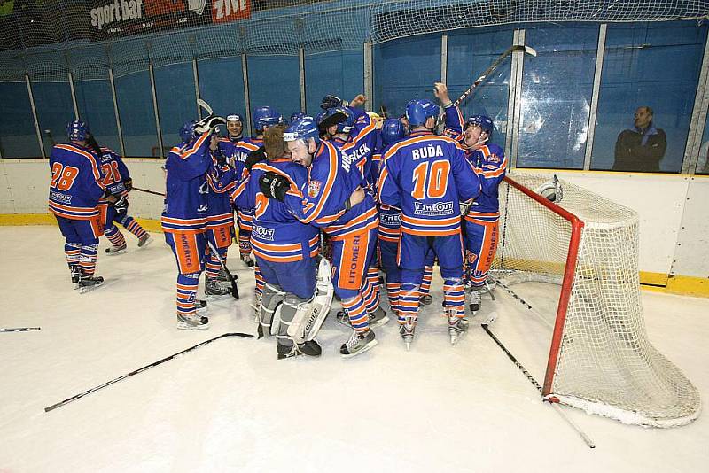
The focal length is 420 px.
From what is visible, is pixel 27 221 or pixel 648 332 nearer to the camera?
pixel 648 332

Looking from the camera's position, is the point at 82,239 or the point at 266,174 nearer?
the point at 266,174

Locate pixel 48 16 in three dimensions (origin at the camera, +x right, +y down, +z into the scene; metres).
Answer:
(-5.12, -3.68, 6.94)

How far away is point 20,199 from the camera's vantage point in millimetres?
6309

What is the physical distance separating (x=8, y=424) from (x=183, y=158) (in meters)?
1.70

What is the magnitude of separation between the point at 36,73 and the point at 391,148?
23.3 ft

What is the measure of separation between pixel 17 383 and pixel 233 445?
58.7 inches

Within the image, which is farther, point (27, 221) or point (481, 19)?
point (27, 221)

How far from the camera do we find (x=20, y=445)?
6.42ft

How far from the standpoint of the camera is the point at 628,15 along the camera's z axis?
355 centimetres

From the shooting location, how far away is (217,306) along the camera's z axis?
3465mm

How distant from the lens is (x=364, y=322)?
262 centimetres

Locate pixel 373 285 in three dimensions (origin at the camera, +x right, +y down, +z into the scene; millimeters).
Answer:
(140, 360, 3041)

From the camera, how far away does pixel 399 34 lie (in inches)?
171

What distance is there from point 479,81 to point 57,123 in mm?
8637

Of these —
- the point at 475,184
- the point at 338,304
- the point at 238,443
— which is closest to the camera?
the point at 238,443

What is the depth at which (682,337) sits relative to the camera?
2730mm

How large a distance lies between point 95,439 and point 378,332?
172 cm

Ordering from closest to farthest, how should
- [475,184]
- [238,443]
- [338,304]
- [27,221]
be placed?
[238,443], [475,184], [338,304], [27,221]

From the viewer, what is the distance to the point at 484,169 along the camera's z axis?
9.32 ft

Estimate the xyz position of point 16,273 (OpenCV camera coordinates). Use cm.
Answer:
(-351, 38, 430)

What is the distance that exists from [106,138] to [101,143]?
194 mm

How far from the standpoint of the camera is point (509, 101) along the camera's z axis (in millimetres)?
4051
